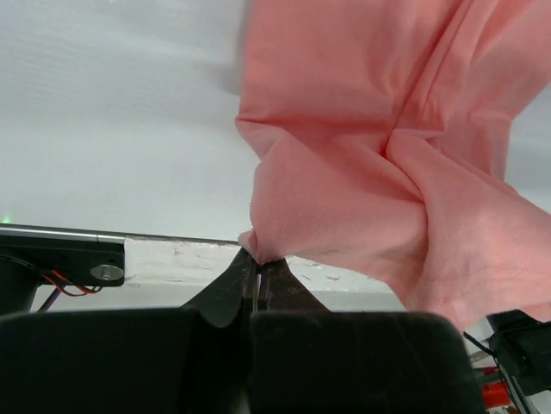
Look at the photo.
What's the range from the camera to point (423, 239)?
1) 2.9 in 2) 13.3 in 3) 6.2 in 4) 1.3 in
3
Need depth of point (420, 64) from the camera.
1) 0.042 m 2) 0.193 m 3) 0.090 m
2
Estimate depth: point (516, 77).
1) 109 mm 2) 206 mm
2
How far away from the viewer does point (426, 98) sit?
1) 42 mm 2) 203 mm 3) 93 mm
2
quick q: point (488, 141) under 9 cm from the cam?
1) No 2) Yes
1
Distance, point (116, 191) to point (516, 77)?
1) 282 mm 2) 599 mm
1
